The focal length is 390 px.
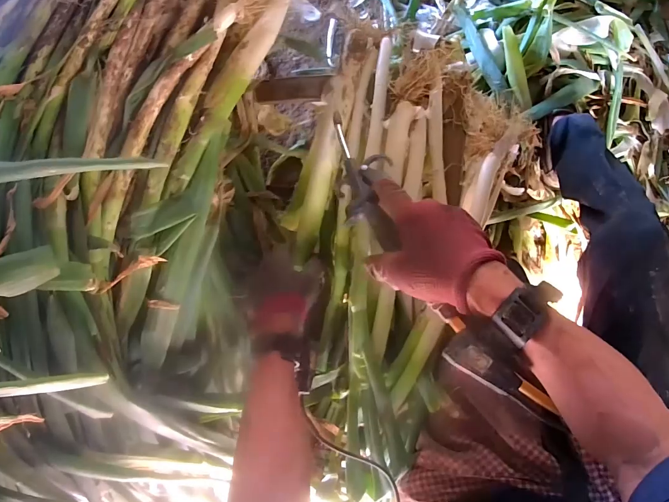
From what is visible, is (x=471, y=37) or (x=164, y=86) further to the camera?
(x=471, y=37)

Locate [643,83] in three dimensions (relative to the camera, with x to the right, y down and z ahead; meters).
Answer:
(0.632, -0.350, 0.541)

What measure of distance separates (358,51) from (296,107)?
40.2 centimetres

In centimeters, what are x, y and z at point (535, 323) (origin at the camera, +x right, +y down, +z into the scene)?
(15.3, 5.3, 26.1)

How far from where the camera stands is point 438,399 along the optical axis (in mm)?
419

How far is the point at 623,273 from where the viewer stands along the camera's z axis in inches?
10.58

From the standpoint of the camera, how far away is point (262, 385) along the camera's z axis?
0.362 meters

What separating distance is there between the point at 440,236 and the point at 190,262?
0.260m

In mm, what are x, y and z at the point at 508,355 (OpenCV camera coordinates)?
(141, 82, 281)

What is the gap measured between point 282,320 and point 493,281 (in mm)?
236

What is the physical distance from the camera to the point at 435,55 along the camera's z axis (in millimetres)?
444

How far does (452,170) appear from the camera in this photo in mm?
469

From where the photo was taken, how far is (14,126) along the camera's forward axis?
0.287 m

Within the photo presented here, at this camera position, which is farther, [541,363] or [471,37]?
[471,37]

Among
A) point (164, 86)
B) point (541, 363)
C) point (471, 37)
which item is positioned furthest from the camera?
point (471, 37)

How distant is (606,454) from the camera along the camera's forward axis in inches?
8.57

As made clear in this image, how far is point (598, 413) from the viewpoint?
219mm

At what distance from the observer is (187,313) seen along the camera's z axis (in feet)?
1.364

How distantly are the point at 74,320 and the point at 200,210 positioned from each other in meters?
0.173

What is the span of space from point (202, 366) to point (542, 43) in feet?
2.406

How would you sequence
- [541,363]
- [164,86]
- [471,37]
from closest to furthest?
[541,363], [164,86], [471,37]

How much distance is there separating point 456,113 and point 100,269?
460 mm
